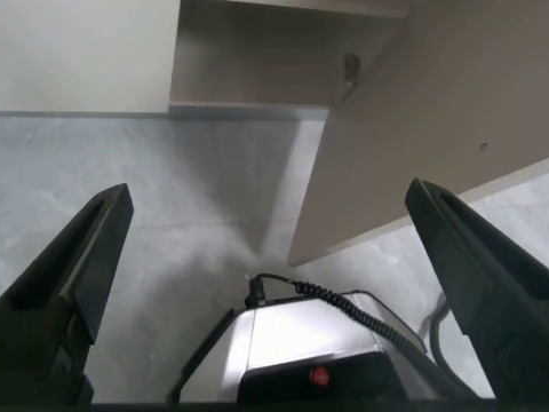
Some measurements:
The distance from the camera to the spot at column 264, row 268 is 87.5 cm.
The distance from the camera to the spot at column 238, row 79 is 83.5 cm.
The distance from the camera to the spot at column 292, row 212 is 93.7 cm.
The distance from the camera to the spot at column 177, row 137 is 90.2 cm.
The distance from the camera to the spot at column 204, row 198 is 87.9 cm.
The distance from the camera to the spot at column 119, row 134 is 85.7 cm.
